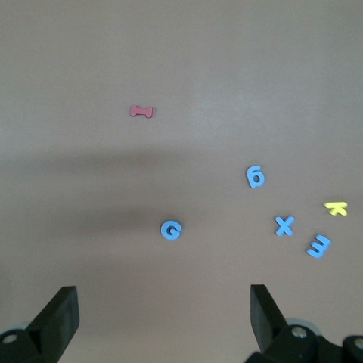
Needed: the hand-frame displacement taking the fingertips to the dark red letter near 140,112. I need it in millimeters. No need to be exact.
52 left, 132 up, 300 forward
